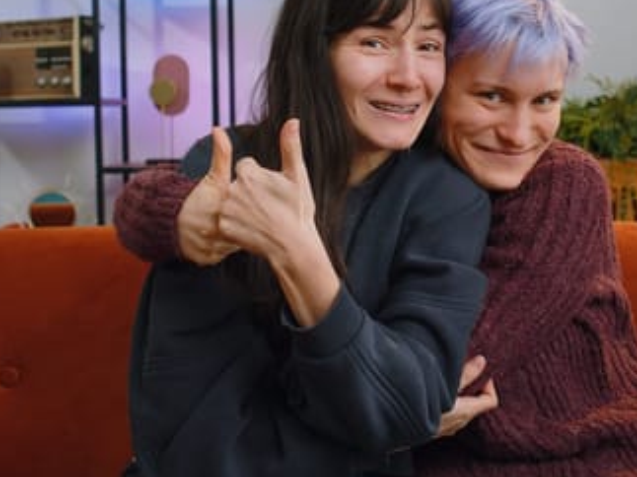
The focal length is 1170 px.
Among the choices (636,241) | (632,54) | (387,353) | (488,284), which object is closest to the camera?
(387,353)

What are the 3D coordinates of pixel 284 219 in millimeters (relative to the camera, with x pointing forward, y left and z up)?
(1157, 32, 19)

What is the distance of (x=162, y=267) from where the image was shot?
1.38 m

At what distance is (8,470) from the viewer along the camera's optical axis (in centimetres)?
183

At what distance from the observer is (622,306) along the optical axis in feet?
4.76

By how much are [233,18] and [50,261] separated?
8.88ft

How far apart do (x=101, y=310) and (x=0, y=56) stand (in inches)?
104

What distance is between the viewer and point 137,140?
461cm

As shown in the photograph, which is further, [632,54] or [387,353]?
[632,54]

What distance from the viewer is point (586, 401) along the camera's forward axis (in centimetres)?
139

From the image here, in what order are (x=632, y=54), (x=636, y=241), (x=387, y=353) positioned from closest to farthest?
(x=387, y=353)
(x=636, y=241)
(x=632, y=54)

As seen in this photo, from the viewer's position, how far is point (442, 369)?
4.21 ft

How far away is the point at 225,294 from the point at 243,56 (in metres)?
3.21

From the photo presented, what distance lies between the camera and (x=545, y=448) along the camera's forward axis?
53.4 inches

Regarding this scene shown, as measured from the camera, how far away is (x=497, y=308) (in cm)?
141

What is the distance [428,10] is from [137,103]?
3254 mm

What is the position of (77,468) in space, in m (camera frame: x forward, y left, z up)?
(1.82, 0.36, -0.35)

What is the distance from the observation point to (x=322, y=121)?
1.39 m

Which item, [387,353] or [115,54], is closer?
[387,353]

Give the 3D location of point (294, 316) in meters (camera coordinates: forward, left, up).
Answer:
(1.20, 0.02, -0.08)

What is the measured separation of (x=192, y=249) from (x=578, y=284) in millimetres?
477

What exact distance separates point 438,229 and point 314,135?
0.19 metres

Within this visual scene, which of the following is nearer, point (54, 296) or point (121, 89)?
point (54, 296)
